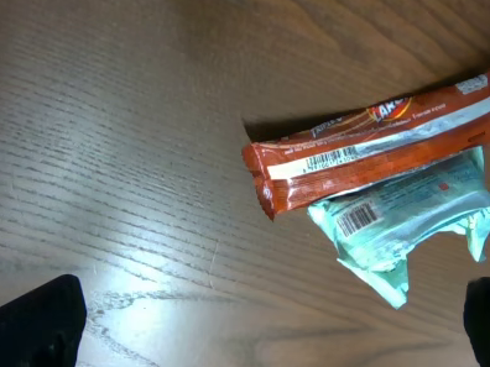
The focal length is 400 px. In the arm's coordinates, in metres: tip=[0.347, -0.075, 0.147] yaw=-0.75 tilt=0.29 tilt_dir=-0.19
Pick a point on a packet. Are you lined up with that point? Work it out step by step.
Packet: pixel (378, 220)
Going straight down, the gripper lands at: (206, 137)
Offset right in the picture ≈ 0.098 m
Offset up in the picture ≈ -0.048 m
Picture right, in the arm's axes = (cos(yaw), sin(yaw)) = (cos(-0.75), sin(-0.75)) = (0.732, -0.682)
Picture up, in the arm's axes = (-sin(yaw), cos(yaw)) = (0.682, 0.732)
Move = offset right × picture right + offset up × picture up = 0.098 × (0.732, -0.682) + (-0.048) × (0.682, 0.732) = (0.039, -0.102) m
New position = tip + move = (0.347, -0.075) + (0.039, -0.102) = (0.386, -0.177) m
Distance to move = √(0.039² + (-0.102)²) = 0.109 m
Lined up (within 0.02 m)? 0.109 ≥ 0.02, so no
